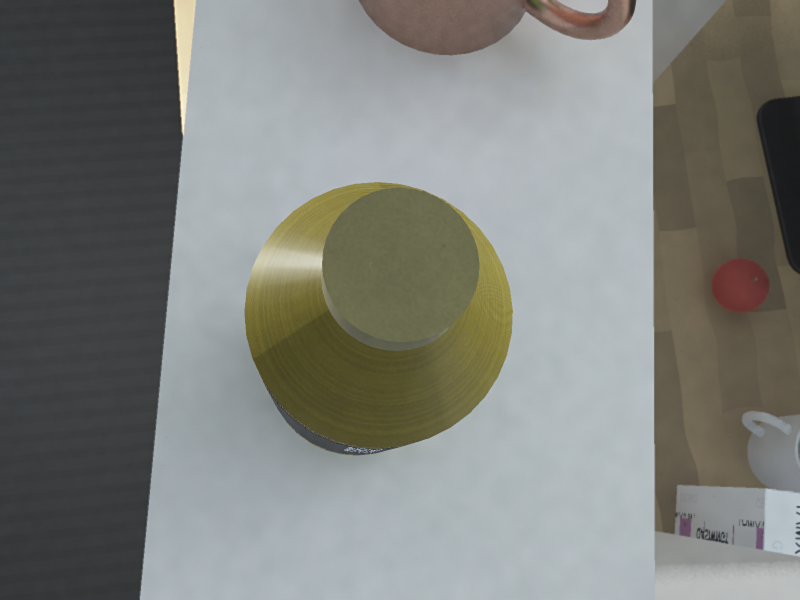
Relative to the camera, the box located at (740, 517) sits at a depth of thirty-five inches.
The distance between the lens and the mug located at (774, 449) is thirty-nine inches.
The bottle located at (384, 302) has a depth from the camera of seven inches.
